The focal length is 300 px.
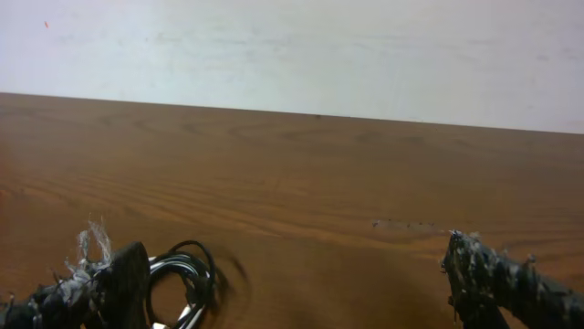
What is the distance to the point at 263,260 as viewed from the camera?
0.978 feet

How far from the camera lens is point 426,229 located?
0.331 meters

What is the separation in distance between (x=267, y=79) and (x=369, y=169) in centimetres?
27.9

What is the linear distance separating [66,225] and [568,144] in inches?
29.48

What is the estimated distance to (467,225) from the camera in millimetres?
337

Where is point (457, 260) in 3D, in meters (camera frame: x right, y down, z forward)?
(0.050, 0.029, 0.088)

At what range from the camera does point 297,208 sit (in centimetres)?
36.4

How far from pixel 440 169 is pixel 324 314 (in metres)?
0.292

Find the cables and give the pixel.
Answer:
(183, 278)

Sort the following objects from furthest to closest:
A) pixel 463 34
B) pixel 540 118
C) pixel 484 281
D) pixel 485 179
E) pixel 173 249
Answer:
1. pixel 540 118
2. pixel 463 34
3. pixel 485 179
4. pixel 173 249
5. pixel 484 281

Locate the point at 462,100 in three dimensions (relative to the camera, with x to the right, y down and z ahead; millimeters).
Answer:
(313, -114, 532)

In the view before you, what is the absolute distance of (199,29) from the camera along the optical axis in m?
0.562

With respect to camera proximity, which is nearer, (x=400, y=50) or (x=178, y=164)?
(x=178, y=164)

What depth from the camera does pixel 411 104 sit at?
553 millimetres

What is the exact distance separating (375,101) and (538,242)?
33.7 cm

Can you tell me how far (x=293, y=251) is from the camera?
30.7cm

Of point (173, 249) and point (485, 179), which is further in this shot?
point (485, 179)

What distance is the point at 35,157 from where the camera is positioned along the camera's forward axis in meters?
0.472
